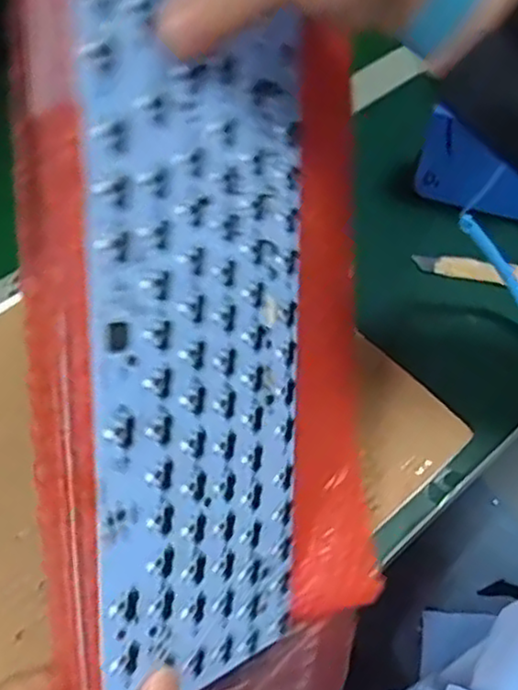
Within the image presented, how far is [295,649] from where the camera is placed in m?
0.381

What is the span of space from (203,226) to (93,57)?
7.4cm

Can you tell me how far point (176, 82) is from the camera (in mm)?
277

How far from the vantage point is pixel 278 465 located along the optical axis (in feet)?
1.134

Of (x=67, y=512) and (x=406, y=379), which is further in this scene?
(x=406, y=379)

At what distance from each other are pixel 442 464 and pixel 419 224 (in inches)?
8.55

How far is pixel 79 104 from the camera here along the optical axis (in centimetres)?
24.9

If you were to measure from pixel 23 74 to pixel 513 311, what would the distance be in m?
0.373

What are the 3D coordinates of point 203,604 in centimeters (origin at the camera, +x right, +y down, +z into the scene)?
(-2.5, 11.7, 31.3)

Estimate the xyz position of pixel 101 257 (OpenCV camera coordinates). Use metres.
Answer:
(-0.055, -0.030, 0.258)

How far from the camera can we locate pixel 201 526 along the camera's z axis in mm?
306

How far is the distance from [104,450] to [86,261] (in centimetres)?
6.9

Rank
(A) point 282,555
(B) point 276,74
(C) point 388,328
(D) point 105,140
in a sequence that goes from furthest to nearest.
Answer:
1. (C) point 388,328
2. (A) point 282,555
3. (B) point 276,74
4. (D) point 105,140

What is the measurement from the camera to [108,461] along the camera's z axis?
0.871 ft

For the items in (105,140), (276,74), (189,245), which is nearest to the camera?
(105,140)

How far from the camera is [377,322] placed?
19.42 inches

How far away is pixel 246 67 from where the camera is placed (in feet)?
1.004

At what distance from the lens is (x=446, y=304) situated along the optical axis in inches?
20.50

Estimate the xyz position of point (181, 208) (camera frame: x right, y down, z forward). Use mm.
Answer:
(-29, -52, 283)

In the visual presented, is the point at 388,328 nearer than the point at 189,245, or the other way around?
the point at 189,245

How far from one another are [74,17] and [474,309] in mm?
360

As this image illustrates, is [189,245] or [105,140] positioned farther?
[189,245]

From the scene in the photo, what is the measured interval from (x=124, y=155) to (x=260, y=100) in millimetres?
83
